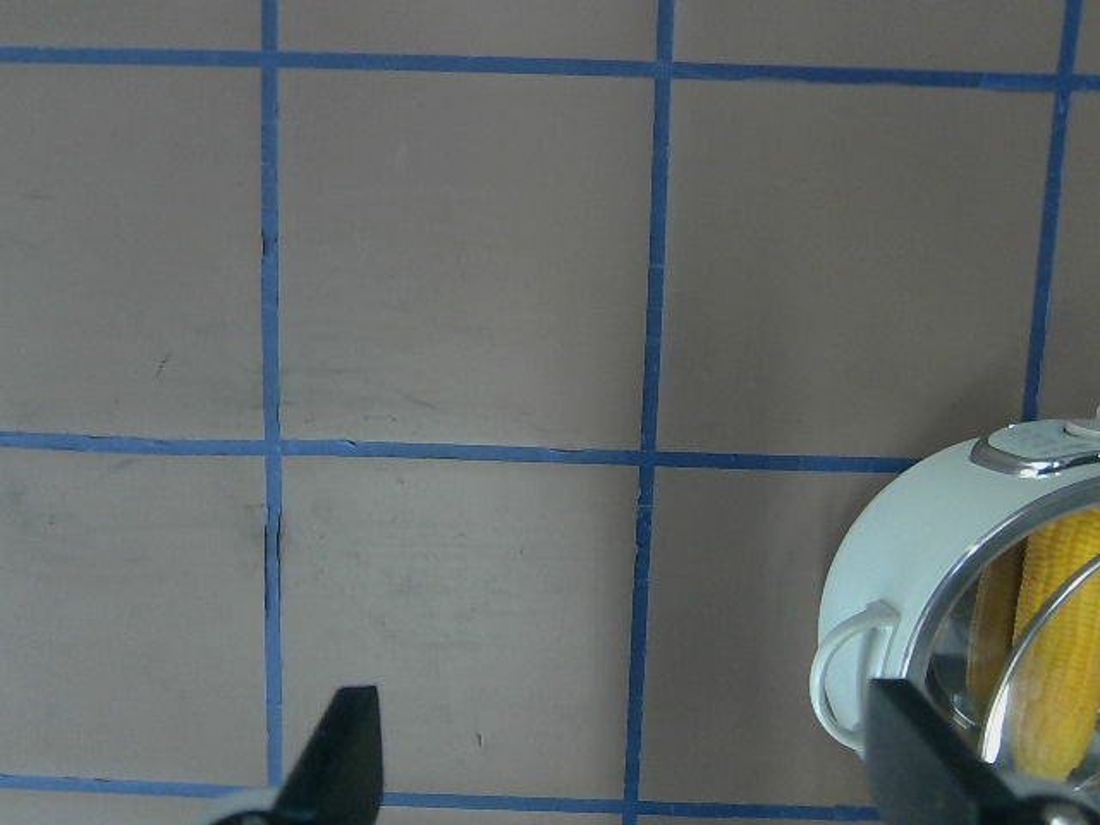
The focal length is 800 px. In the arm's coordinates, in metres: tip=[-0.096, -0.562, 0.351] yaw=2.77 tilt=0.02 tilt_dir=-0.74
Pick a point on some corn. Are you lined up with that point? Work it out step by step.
Corn: at (1056, 686)
Going straight down, the gripper lands at: (585, 450)
Offset right in the picture ≈ 0.254 m
Offset up in the picture ≈ -0.120 m
Picture right, in the arm's axes = (cos(yaw), sin(yaw)) = (cos(2.77), sin(2.77)) = (-0.932, 0.363)
Picture up, in the arm's axes = (-sin(yaw), cos(yaw)) = (-0.363, -0.932)
Move = offset right × picture right + offset up × picture up = 0.254 × (-0.932, 0.363) + (-0.120) × (-0.363, -0.932) = (-0.193, 0.204) m
Goal = tip + move = (-0.096, -0.562) + (-0.193, 0.204) = (-0.289, -0.358) m
Distance to move = √((-0.193)² + 0.204²) = 0.281 m
Lined up (within 0.02 m)? 0.281 ≥ 0.02, so no
